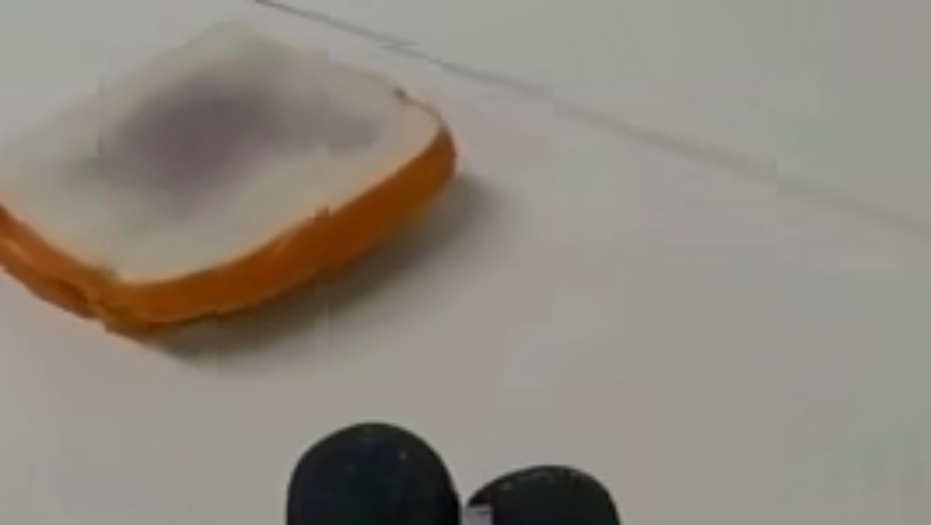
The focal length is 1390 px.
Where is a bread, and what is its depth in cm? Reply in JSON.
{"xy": [246, 166], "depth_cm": 34.6}
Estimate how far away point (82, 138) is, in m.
0.38
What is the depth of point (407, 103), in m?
0.35
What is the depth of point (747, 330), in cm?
28.8
